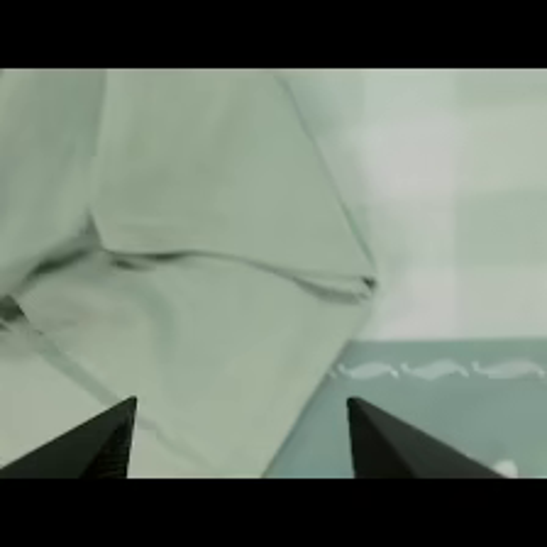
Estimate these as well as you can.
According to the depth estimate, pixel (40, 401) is 0.452 metres from the camera.
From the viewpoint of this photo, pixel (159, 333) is 0.382 metres away.
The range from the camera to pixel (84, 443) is 0.152 metres.
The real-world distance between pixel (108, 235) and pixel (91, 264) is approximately 0.030 metres.
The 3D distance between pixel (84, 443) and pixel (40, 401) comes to 0.325 metres.
